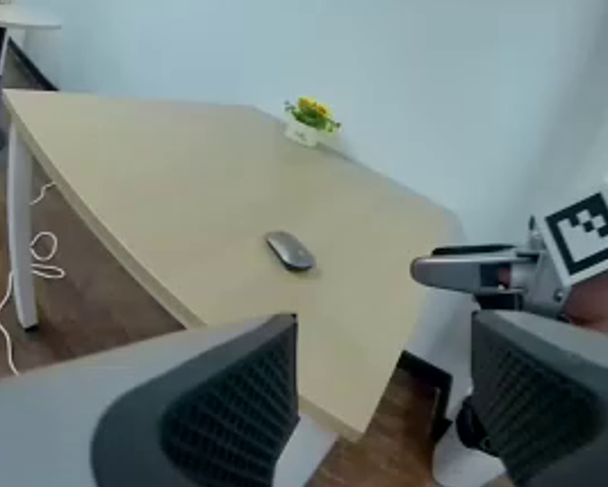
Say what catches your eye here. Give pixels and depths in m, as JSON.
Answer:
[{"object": "mouse", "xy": [288, 249], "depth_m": 0.590}]

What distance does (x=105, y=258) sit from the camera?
1505 millimetres

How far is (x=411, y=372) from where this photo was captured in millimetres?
1548

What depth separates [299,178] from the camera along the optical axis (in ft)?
3.18

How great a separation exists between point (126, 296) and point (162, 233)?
0.99 meters

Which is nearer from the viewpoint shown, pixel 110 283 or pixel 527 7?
pixel 527 7

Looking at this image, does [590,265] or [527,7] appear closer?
[590,265]

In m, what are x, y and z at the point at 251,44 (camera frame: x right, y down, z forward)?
(-0.285, -0.912, 1.460)

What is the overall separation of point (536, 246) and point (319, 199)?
66.6 cm

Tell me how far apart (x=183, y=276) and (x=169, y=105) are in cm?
82.3

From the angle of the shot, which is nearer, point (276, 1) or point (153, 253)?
point (153, 253)

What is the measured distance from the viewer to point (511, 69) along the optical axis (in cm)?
95.2

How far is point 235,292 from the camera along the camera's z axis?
0.50 meters

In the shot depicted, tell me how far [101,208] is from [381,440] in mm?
1195

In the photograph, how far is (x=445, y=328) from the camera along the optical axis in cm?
140.2

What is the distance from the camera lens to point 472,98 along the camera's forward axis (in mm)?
1058

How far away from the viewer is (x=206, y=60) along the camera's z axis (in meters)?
1.62

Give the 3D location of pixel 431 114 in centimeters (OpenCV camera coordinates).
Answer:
(46.9, -47.5, 115.5)
